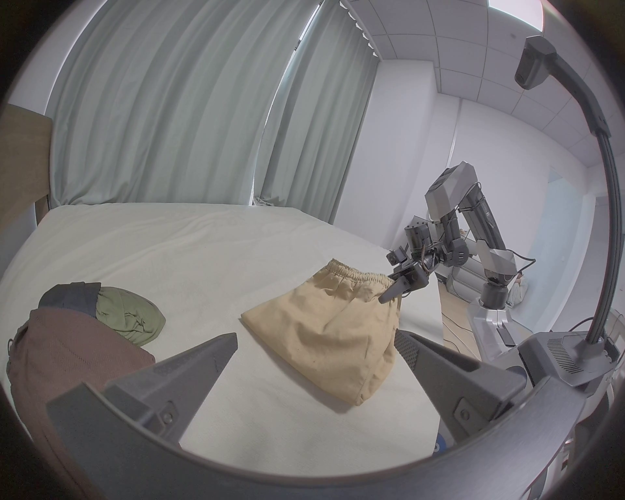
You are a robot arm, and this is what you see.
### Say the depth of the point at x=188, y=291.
around 0.3 metres

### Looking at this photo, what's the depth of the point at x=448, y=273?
around 2.2 metres

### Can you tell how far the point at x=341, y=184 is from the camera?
around 2.2 metres

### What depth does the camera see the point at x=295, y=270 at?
around 0.5 metres

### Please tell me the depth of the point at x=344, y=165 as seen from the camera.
around 2.1 metres

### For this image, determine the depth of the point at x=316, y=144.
around 1.6 metres

